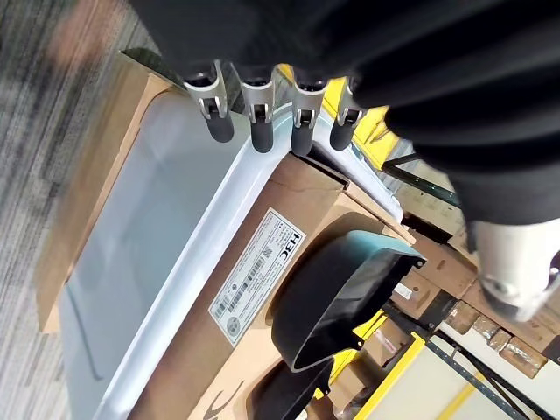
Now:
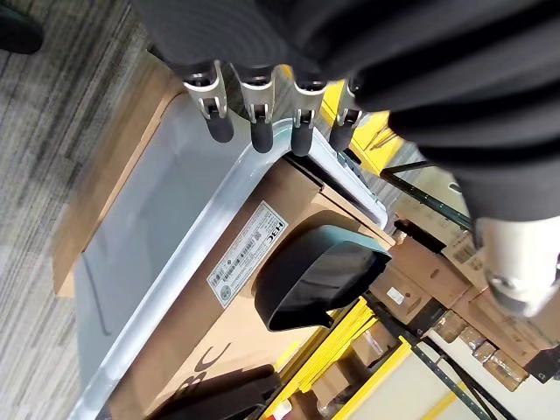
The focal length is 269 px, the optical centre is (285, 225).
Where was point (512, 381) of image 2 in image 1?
[531, 367]
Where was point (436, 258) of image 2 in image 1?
[441, 249]
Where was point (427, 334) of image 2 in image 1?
[439, 327]
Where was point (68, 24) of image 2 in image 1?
[28, 28]
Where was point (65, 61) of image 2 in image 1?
[28, 70]
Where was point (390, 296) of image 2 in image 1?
[398, 291]
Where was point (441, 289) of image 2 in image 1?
[449, 280]
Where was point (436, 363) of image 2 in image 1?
[451, 357]
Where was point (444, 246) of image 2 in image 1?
[450, 236]
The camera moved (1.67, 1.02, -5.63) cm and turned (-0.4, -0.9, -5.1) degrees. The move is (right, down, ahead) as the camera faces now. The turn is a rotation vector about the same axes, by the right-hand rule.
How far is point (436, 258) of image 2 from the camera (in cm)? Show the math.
Match in image 1: (441, 249)
Lens distortion: small
Corrected for the turn = (441, 249) rotated by (0.4, 0.9, 5.1) degrees = (444, 261)
Parallax in x = 444 - 436 = 8 px, too small to triangulate
Depth ≈ 169.7 cm
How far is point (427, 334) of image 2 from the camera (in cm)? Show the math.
Match in image 1: (439, 327)
Lens distortion: small
Corrected for the turn = (439, 327) rotated by (0.4, 0.9, 5.1) degrees = (435, 339)
Parallax in x = 435 - 427 = 8 px, too small to triangulate
Depth ≈ 159.6 cm
